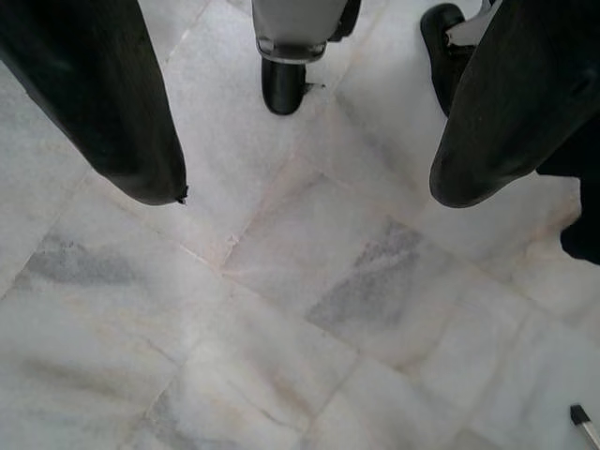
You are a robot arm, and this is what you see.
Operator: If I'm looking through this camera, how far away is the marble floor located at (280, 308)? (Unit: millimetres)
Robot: 670
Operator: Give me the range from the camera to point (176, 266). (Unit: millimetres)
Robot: 646
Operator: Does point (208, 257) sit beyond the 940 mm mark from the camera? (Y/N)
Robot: N
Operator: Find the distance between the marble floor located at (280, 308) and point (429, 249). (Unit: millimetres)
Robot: 289
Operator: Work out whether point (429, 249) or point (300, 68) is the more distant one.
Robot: point (429, 249)
